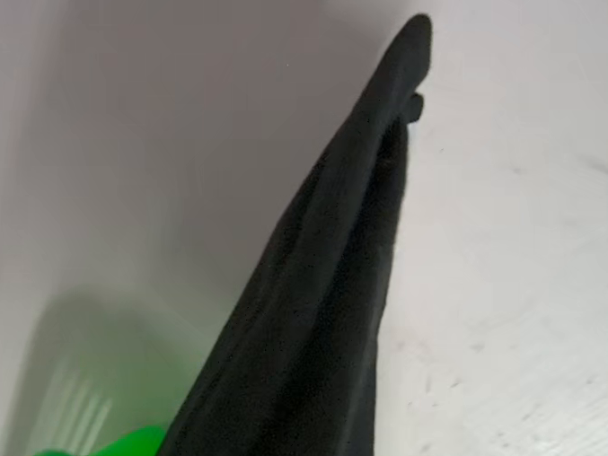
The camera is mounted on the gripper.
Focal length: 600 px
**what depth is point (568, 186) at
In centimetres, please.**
The camera is 27.9 cm from point (568, 186).

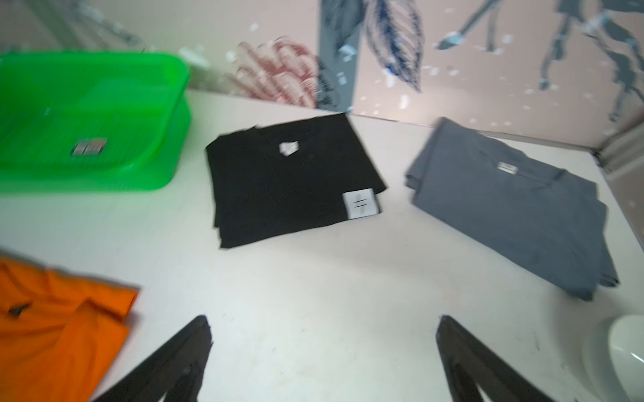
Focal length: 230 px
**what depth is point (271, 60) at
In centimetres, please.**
The camera is 48.0 cm from point (271, 60).

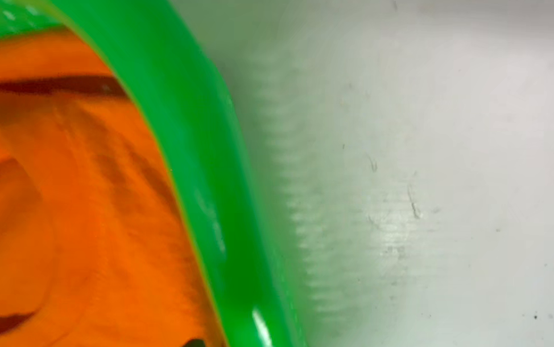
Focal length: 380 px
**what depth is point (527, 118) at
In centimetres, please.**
The camera is 15.0 cm from point (527, 118).

